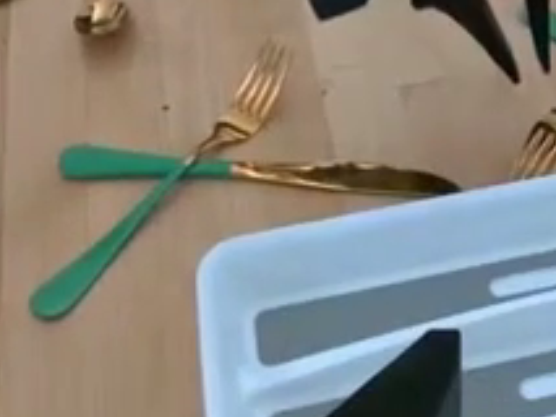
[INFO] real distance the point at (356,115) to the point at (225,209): 0.098 m
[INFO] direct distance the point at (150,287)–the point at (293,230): 0.093 m
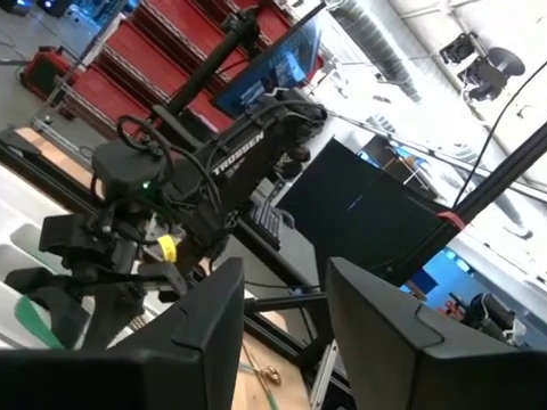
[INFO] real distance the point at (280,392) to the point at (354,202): 3.634 m
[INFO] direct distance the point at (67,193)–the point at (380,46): 4.557 m
